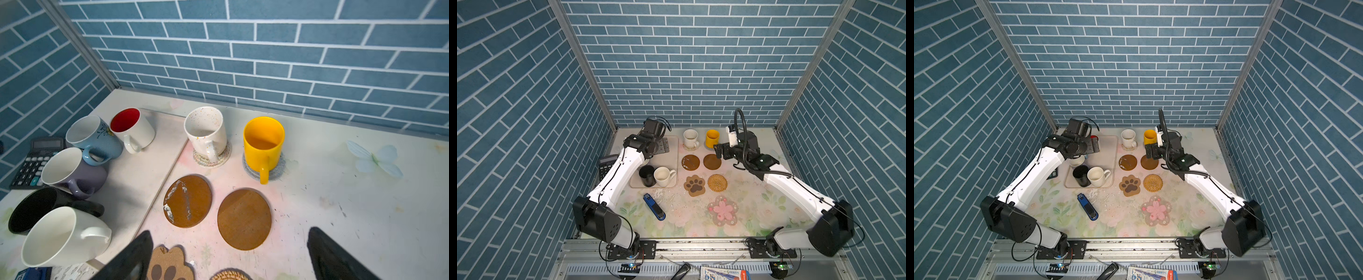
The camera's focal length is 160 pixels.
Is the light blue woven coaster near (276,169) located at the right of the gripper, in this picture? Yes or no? yes
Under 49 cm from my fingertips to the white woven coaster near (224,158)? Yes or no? yes
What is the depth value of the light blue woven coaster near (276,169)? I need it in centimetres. Roughly 37.6 cm from the viewpoint.
